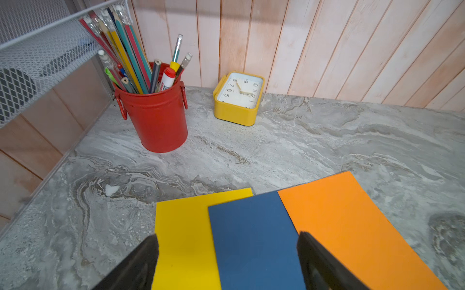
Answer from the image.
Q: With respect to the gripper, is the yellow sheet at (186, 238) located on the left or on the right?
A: left
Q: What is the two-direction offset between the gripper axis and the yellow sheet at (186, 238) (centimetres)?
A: left: 5.6 centimetres / down: 11.0 centimetres
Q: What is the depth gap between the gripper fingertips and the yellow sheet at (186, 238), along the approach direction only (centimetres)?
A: 8.0 centimetres
